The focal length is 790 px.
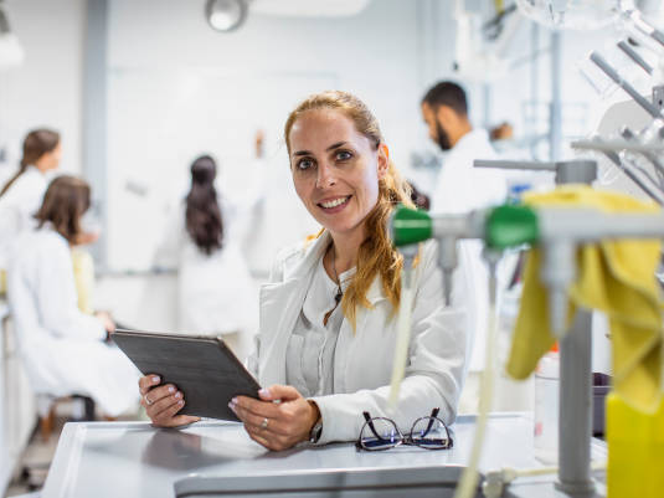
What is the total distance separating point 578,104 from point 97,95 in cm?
262

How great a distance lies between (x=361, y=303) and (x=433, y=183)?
345 centimetres

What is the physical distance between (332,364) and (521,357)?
75cm

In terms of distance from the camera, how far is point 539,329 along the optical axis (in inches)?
26.5

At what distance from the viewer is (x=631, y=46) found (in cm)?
111

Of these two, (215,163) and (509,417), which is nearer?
(509,417)

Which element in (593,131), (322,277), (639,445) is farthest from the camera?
(322,277)

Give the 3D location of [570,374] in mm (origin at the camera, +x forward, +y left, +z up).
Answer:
(852, -258, -136)

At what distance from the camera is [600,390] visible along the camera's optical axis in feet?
3.74

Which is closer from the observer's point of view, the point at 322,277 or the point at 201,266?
the point at 322,277

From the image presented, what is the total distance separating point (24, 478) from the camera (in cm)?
324

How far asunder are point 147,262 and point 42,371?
4.88 feet

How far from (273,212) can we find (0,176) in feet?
4.93

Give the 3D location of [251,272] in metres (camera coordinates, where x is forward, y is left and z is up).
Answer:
(4.53, 0.46, -0.14)

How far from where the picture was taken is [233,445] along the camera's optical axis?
112cm

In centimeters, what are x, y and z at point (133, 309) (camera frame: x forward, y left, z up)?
(440, 111, -34)

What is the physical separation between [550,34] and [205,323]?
7.32ft

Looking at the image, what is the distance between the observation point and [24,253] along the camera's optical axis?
2.96 m

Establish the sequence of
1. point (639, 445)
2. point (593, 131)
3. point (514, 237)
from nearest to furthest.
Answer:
point (514, 237), point (639, 445), point (593, 131)

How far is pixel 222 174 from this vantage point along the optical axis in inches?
178

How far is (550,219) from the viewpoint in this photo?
557mm

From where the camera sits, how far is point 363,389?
133 cm

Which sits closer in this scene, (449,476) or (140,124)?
(449,476)
